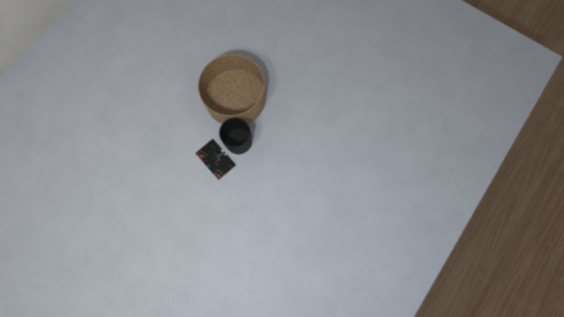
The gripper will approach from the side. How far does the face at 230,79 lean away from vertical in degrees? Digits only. 90
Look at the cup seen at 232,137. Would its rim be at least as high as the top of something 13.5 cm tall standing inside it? No.
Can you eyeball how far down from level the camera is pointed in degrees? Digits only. 77
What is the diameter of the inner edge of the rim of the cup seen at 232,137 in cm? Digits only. 6.4
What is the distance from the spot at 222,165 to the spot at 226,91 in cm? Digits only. 18.1
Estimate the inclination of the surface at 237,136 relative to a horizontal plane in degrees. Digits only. 0
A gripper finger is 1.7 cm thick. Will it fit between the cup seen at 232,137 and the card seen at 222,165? No.
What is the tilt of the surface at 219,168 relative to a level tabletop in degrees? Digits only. 0
